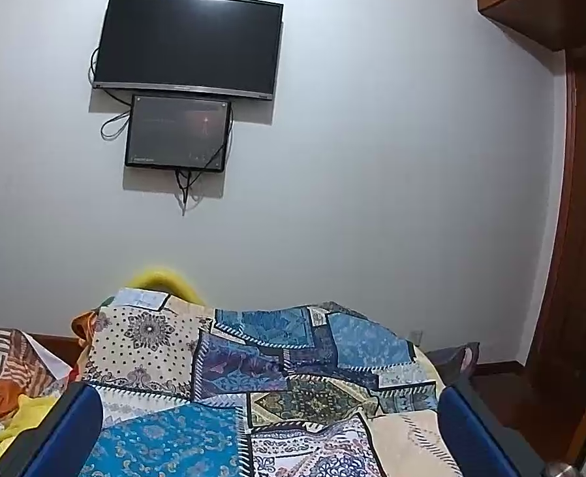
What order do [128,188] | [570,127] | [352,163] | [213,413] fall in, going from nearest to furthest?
[213,413]
[128,188]
[352,163]
[570,127]

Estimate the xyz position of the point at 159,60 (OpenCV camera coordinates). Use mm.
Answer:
(-517, -719, 1427)

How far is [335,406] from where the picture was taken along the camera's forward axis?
0.664 m

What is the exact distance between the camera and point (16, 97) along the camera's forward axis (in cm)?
135.7

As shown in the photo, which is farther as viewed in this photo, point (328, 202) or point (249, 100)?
point (328, 202)

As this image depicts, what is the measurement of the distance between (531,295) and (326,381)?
1.994 metres

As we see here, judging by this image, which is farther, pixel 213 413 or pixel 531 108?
pixel 531 108

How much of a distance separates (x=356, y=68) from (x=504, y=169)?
97.2 cm

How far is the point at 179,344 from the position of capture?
2.598ft

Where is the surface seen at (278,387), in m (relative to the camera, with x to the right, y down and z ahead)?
(-0.025, 0.270, 0.697)

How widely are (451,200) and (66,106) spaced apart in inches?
71.83

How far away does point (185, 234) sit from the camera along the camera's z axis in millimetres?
1627

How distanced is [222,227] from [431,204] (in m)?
0.992

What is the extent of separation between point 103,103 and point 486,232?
1.953 meters

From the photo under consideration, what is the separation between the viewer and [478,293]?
2.030m

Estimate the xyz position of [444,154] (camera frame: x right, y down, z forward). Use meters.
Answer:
(0.742, -0.420, 1.850)

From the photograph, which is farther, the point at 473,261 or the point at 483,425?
the point at 473,261

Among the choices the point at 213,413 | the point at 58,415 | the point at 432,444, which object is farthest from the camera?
the point at 213,413

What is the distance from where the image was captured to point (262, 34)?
4.955 ft

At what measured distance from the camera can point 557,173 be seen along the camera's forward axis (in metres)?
2.009

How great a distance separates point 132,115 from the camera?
4.707 ft

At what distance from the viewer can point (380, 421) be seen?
57.4 centimetres

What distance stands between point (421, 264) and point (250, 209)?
879mm
